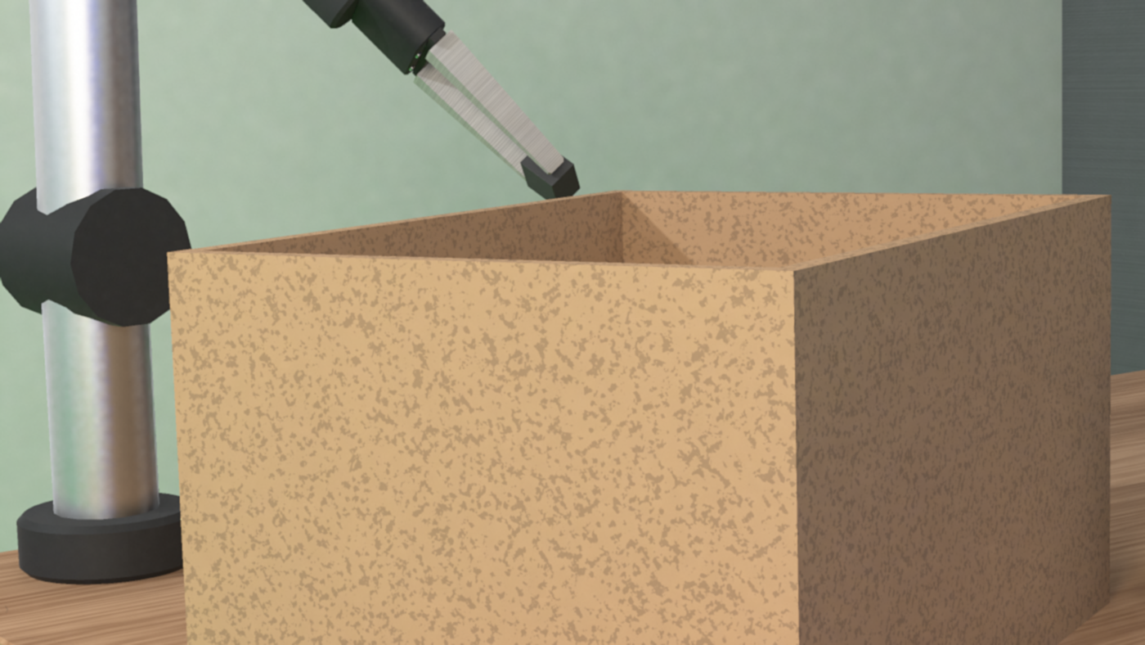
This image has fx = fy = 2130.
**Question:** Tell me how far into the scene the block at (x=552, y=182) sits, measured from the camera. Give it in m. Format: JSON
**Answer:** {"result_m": 1.51}

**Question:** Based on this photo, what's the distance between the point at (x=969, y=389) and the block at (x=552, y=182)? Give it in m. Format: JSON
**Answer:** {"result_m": 0.61}

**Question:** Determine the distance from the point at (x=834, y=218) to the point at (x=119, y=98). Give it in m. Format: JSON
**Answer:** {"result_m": 0.42}

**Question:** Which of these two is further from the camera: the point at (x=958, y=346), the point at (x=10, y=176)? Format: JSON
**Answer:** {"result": "point at (x=10, y=176)"}

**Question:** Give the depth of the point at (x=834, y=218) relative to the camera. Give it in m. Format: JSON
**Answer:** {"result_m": 1.19}

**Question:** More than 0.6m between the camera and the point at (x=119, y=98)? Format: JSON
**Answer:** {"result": true}

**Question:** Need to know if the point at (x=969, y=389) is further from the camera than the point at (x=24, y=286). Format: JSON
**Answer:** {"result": false}

